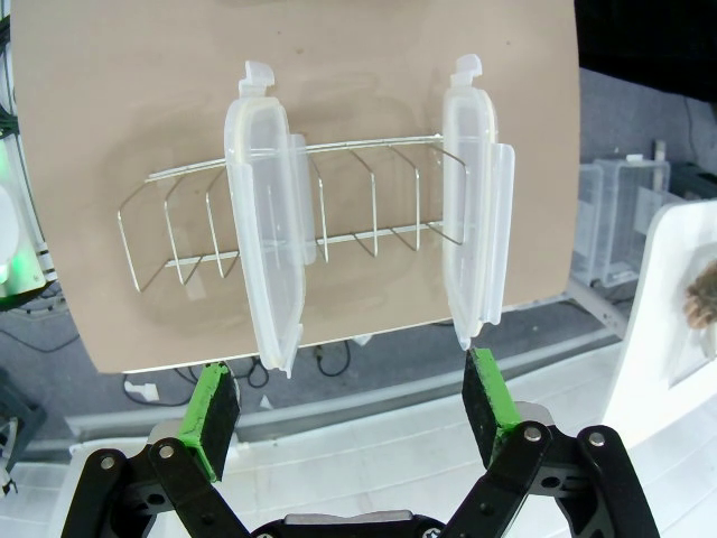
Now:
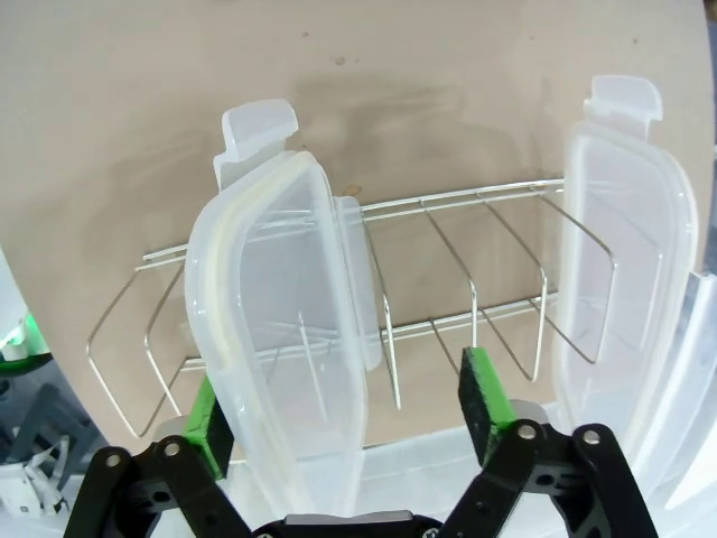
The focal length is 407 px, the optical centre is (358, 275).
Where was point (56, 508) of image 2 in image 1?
[5, 489]
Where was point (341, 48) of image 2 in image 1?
[300, 43]
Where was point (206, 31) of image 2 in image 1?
[215, 25]
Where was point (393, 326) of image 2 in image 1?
[327, 235]
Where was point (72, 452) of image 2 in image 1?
[20, 434]
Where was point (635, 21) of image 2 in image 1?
[509, 29]
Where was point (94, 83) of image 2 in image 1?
[131, 50]
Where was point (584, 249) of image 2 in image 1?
[457, 175]
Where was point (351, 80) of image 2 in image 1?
[305, 63]
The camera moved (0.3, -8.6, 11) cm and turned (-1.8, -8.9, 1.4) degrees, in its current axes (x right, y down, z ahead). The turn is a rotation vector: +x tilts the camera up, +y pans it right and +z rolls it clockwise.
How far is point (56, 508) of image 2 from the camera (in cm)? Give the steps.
Same point in image 1: (5, 489)
Lens distortion: too large to triangulate
Depth by eye ≈ 106.7 cm
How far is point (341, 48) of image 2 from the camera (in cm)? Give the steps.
Same point in image 1: (300, 43)
Lens distortion: too large to triangulate
Depth by eye ≈ 20.6 cm
